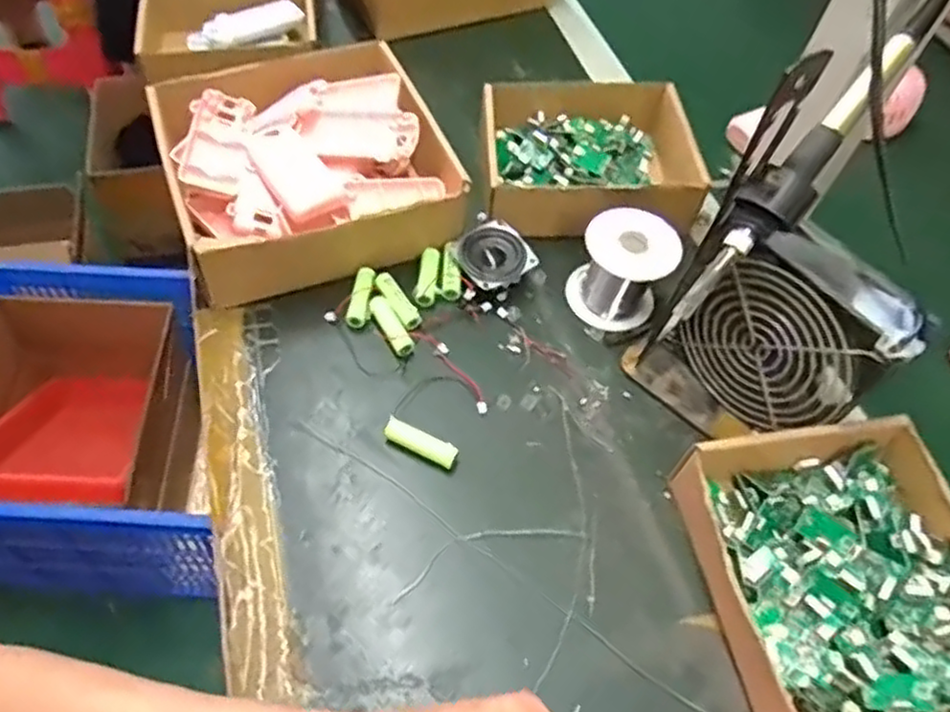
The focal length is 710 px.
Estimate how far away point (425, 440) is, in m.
0.468
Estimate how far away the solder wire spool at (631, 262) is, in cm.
51.9
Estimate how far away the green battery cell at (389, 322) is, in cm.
53.1
